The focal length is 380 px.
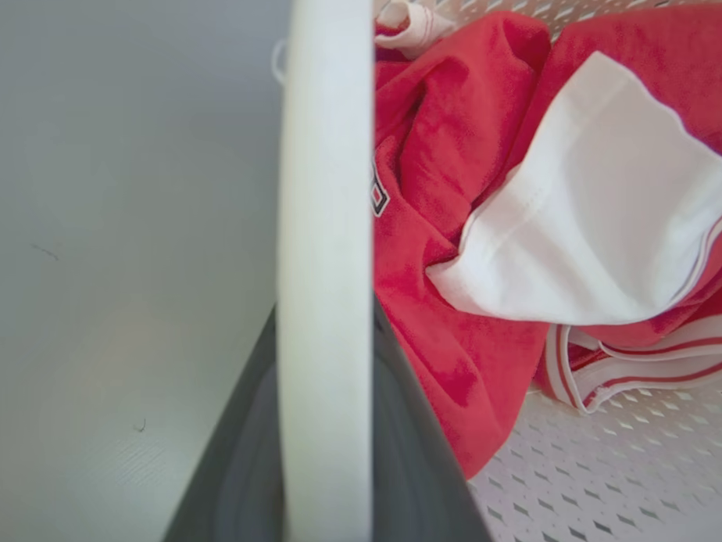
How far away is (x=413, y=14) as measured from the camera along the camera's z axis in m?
0.135

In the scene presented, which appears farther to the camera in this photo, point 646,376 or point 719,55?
point 646,376

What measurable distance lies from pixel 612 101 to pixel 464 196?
2.13 inches

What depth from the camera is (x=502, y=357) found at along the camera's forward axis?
14.7 cm

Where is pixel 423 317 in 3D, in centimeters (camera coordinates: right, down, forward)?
(2.1, 1.6, 13.4)

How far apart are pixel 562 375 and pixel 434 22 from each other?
0.159m

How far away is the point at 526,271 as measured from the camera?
0.131m

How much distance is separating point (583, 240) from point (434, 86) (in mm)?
71

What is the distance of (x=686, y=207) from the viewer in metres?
0.126

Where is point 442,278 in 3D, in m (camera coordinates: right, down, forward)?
(0.027, 0.002, 0.131)

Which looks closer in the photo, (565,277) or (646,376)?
(565,277)

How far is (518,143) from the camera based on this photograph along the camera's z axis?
0.143 m

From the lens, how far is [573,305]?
13.5 centimetres

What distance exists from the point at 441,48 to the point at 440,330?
0.314 feet

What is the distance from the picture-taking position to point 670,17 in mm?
128

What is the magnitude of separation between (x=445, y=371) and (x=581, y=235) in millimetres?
62

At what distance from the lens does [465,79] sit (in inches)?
5.03

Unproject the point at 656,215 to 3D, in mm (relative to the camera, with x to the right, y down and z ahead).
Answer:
(94, -18, 130)

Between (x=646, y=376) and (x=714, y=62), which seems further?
(x=646, y=376)

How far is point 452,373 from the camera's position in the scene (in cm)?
13.1

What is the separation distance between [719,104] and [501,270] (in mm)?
90
